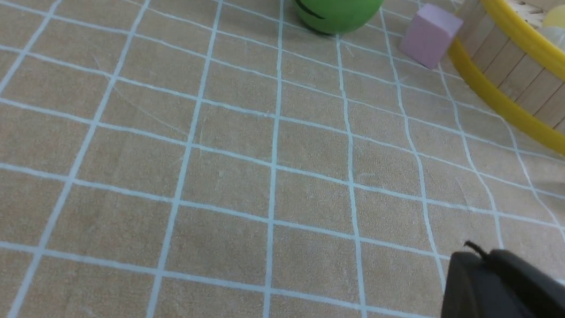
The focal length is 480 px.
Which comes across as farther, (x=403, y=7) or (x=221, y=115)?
(x=403, y=7)

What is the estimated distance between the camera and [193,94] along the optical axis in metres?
0.283

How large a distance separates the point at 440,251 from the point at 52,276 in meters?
0.189

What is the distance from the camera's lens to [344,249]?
241 mm

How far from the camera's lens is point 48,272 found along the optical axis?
185 millimetres

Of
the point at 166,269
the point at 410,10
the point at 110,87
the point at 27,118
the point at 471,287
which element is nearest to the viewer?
the point at 471,287

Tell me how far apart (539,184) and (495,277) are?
27.8cm

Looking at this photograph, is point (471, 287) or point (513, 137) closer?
point (471, 287)

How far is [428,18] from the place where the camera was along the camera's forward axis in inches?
15.12

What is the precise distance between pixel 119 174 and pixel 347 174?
0.410 feet

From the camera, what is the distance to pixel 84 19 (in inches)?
11.68

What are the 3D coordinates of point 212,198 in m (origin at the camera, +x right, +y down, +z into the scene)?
(-0.034, 0.019, 0.235)

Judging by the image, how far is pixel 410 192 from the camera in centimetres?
28.6

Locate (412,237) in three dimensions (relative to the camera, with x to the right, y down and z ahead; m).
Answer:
(0.071, 0.043, 0.262)

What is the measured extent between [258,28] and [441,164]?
0.162 m

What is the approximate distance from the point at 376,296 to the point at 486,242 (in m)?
0.092

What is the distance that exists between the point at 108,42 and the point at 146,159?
93 millimetres

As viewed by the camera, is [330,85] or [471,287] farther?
[330,85]

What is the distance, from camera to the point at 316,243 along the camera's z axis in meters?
0.238

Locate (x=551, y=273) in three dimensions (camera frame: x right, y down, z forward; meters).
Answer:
(0.156, 0.067, 0.279)

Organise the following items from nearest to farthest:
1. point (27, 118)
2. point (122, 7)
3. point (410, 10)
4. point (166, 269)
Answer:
point (166, 269) → point (27, 118) → point (122, 7) → point (410, 10)

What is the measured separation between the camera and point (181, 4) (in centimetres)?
34.5

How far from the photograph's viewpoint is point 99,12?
0.306m
